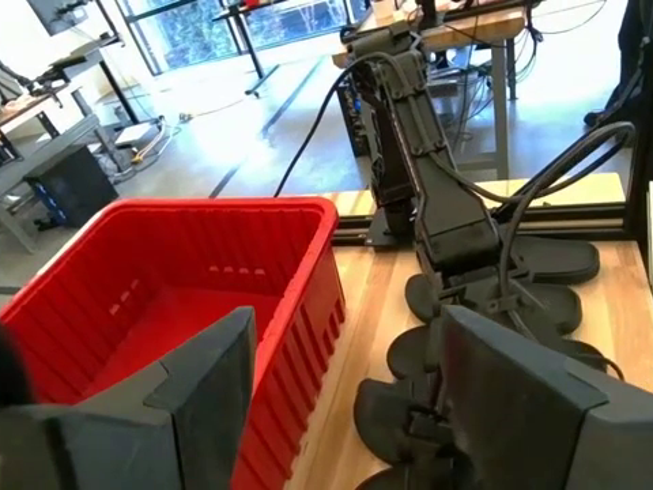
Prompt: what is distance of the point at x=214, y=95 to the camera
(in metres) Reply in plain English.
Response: The point at x=214, y=95 sits 4.85 meters from the camera.

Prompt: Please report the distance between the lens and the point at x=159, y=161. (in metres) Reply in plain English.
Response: Seen from the camera, the point at x=159, y=161 lies at a depth of 3.95 meters.

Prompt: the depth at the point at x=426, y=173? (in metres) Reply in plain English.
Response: The point at x=426, y=173 appears at a camera distance of 0.43 meters.

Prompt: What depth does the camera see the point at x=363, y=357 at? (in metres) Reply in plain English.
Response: In this image, the depth of the point at x=363, y=357 is roughly 0.66 meters.

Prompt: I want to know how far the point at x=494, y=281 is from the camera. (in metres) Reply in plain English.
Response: Measured from the camera, the point at x=494, y=281 is 0.37 meters away.

